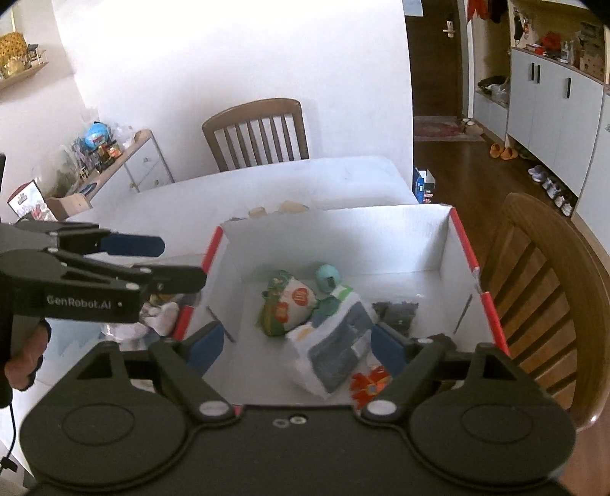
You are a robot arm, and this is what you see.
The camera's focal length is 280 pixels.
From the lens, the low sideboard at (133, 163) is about 110.4 centimetres away.
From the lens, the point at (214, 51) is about 97.2 centimetres away.
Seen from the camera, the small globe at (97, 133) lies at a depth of 107.8 centimetres.
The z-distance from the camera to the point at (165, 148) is 131.6 centimetres.
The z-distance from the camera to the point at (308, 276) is 39.4 centimetres.
